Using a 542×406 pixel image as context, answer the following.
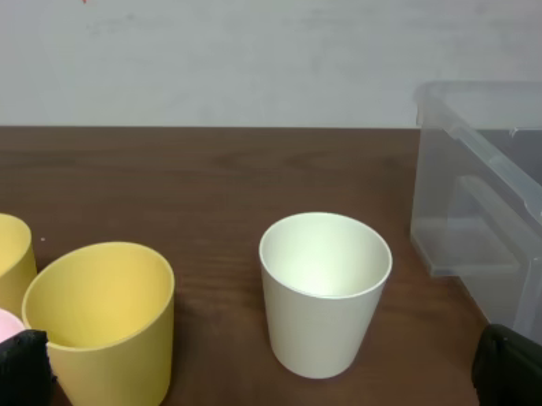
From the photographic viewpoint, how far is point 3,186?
46.9cm

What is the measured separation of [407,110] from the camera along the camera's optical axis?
606mm

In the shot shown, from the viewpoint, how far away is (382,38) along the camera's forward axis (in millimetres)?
553

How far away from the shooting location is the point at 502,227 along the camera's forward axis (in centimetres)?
27.5

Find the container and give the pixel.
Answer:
(524,164)

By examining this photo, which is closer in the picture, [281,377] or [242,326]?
[281,377]

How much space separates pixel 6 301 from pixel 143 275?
77mm

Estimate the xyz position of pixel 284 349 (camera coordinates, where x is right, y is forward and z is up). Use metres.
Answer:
(0.008, 0.277, -0.090)

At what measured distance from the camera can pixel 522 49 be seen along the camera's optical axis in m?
0.56

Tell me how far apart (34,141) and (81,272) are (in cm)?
39.2

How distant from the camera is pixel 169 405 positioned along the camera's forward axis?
10.31 inches

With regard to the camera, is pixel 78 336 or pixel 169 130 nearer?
pixel 78 336

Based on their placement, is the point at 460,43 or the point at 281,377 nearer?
the point at 281,377

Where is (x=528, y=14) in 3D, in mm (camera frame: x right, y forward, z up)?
(310, 539, 228)

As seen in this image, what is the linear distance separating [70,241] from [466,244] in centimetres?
32.8

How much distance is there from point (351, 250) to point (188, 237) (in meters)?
0.17

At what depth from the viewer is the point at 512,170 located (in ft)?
0.81

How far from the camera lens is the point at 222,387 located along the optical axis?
0.27 metres

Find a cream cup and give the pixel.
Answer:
(323,293)
